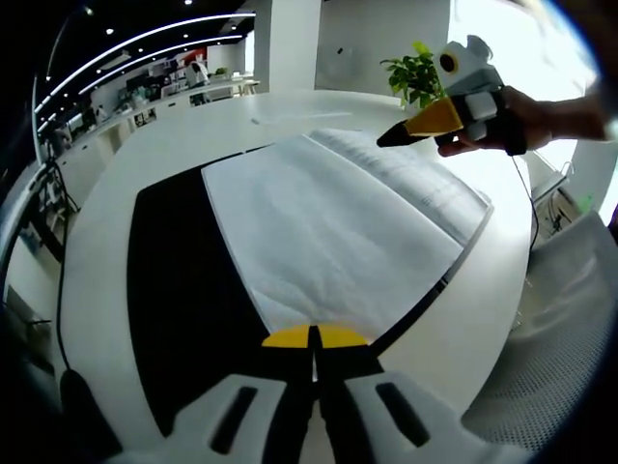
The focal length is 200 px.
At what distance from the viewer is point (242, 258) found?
0.158 meters

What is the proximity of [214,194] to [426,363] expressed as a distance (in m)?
0.262

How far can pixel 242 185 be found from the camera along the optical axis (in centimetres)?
23.1

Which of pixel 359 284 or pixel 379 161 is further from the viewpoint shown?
pixel 379 161

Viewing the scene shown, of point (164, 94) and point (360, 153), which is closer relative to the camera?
point (360, 153)

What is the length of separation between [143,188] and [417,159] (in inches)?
18.04

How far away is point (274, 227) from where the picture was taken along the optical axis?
0.601 ft

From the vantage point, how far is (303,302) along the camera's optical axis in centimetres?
13.5

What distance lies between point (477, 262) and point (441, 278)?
0.067 meters

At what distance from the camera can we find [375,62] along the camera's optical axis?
2034 millimetres

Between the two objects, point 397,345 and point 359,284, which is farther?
point 359,284

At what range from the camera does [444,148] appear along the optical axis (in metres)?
0.174

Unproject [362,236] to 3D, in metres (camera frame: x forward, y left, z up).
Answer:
(0.178, -0.044, -0.004)

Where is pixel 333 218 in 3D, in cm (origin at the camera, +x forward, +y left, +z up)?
(19.2, -2.0, 1.2)

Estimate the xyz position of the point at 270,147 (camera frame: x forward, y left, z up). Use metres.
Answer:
(0.303, 0.067, 0.135)

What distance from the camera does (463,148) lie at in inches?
6.45

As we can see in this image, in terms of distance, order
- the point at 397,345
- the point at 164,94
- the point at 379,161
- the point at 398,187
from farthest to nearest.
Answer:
the point at 164,94, the point at 379,161, the point at 398,187, the point at 397,345

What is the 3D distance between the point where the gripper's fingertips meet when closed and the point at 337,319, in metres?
0.017

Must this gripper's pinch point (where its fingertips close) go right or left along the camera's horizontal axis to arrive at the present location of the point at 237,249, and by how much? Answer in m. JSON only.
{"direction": "left", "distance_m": 0.068}

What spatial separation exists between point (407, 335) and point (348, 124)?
46.9cm

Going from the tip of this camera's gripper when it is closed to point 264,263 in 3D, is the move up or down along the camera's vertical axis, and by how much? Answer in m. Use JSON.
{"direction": "up", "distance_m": 0.034}

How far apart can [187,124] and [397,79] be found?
2.796ft

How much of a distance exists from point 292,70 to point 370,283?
10.085 feet

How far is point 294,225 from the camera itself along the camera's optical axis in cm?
18.5

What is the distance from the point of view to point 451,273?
0.513 ft

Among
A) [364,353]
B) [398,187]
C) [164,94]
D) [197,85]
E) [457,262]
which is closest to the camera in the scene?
[364,353]

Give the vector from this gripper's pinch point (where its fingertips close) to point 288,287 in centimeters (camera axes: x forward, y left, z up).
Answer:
(2.7, 2.1, 1.8)
